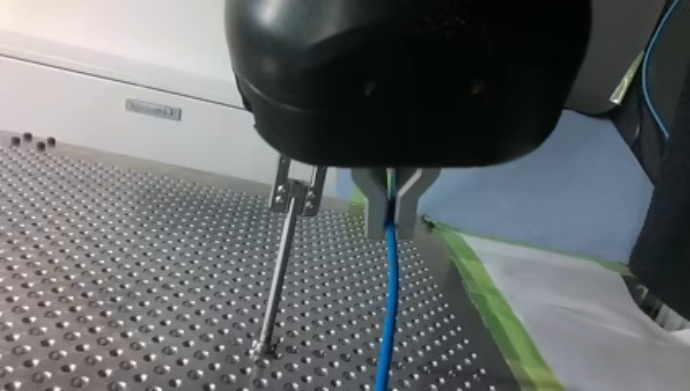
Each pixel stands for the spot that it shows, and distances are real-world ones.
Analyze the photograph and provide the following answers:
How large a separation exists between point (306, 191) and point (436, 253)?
13.41 inches

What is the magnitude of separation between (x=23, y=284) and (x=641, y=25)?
4.069 ft

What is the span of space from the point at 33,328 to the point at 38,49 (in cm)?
102.1

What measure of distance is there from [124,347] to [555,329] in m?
0.40

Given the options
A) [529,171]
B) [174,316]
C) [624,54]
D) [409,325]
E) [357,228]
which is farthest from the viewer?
[624,54]

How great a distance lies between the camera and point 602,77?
3.757 feet

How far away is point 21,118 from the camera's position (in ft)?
3.51

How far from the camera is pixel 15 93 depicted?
1.05 metres

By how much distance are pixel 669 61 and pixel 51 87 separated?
131.0cm

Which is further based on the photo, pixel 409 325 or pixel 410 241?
pixel 410 241

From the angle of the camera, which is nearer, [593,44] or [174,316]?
[174,316]

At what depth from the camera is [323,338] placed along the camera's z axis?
380 mm

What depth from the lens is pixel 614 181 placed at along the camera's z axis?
102.6 centimetres

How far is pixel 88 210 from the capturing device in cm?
48.9

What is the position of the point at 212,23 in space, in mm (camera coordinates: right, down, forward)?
(-366, -495, 1314)

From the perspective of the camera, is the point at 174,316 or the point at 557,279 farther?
the point at 557,279

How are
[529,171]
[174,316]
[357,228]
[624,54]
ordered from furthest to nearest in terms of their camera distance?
[624,54]
[529,171]
[357,228]
[174,316]

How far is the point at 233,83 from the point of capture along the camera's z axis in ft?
4.36

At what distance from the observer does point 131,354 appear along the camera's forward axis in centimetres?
31.0

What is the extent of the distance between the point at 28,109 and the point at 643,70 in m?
1.35

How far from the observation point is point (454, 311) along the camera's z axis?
1.567ft

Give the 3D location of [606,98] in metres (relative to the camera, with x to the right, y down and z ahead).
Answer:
(0.595, -0.261, 1.157)

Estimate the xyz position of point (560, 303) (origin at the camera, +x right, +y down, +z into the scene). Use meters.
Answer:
(0.246, 0.109, 0.581)
